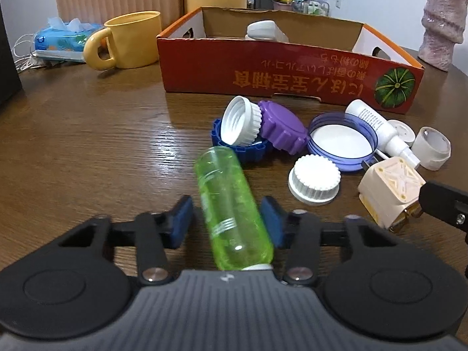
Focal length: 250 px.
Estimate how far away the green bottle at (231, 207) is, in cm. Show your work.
Physical size ≈ 2.9 cm
Edges: (203, 214), (255, 202)
Size in pixels = √((255 − 203)² + (214 − 202)²) = 53 px
Distance = focal length × physical size / size in pixels = 250 × 2.9 / 53 = 13.7 cm
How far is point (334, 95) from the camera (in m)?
0.270
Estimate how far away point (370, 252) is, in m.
0.064
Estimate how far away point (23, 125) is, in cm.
24.8
